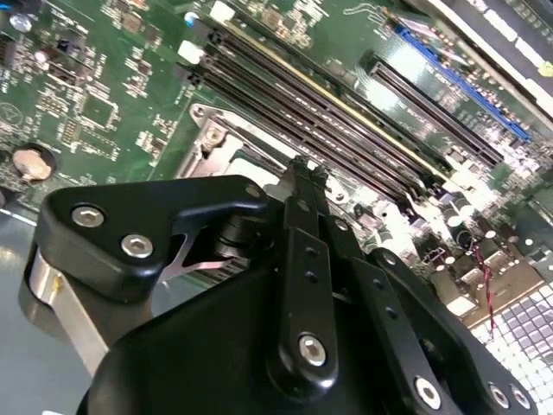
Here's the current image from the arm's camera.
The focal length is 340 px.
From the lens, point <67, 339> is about 7.7 cm away.
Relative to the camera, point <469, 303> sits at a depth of 21.7 cm.
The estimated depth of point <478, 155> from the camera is 17.7 cm.
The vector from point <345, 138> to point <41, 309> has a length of 15.0 cm.
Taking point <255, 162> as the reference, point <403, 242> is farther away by 3.8 cm.
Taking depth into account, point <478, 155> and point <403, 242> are 7.3 cm apart.
